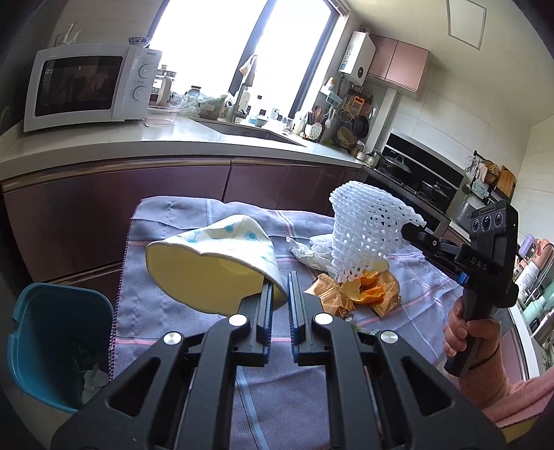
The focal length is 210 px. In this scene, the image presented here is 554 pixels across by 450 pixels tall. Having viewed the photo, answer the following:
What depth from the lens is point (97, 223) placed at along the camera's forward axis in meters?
0.41

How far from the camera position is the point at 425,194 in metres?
1.53

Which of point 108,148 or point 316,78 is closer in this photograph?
point 108,148

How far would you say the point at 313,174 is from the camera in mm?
1151

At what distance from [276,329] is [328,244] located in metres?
0.21

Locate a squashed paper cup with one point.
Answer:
[211, 263]

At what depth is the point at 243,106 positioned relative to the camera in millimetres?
1132

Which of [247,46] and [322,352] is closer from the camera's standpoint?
[322,352]

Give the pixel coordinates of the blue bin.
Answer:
(52,343)

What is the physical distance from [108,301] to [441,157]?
244.3 cm

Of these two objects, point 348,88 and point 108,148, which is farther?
point 348,88

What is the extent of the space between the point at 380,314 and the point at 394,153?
6.752 feet

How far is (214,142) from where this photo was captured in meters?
0.58

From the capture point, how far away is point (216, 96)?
36.76 inches

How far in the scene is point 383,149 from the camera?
6.479 ft

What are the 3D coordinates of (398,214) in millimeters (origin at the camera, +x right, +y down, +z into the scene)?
(129, -11, 206)

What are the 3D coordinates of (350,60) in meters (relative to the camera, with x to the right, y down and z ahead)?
(0.661, -1.530, 1.474)

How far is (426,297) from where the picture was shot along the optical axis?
1.345 feet

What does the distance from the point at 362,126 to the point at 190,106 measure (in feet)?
5.97
